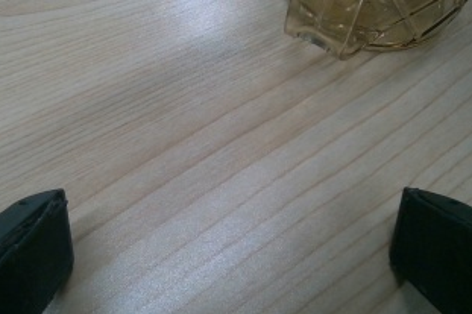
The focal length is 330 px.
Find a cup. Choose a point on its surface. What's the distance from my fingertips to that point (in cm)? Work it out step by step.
Where the fingertips would meet: pixel (224, 204), depth ≈ 11.4 cm
Cup: pixel (369, 23), depth ≈ 12.7 cm
Ahead = object depth − fingertip depth = 12.7 − 11.4 = 1.3 cm
Right of the fingertips ≈ 5.8 cm
Down from the fingertips ≈ -6.9 cm
Total distance = √(ahead² + right² + down²) = √(1.3² + 5.8² + (-6.9)²) = 9.1 cm
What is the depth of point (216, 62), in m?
0.134
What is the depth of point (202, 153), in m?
0.116
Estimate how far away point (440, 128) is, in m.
0.121
